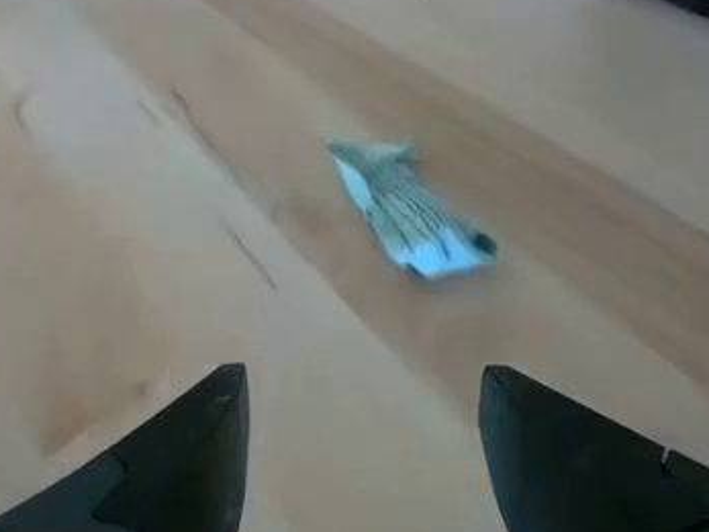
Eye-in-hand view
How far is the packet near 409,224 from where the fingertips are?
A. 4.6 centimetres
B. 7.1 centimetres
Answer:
B.
